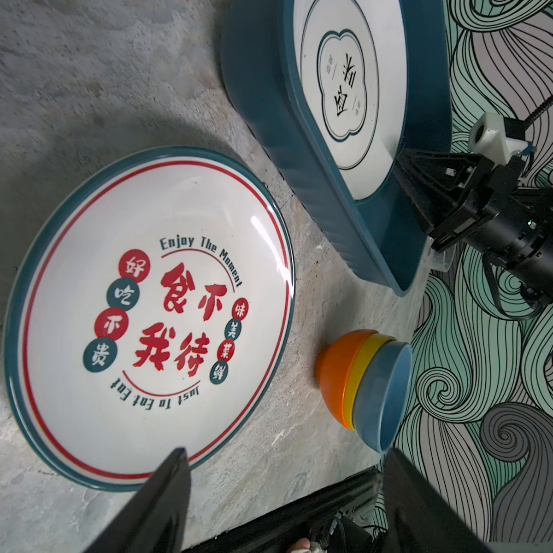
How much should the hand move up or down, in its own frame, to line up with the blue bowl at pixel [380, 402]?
5.7 inches down
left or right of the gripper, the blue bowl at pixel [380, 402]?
right
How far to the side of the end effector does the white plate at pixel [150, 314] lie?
3.2 inches to the left
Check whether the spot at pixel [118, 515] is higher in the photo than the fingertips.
no
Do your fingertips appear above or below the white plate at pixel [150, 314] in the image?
below
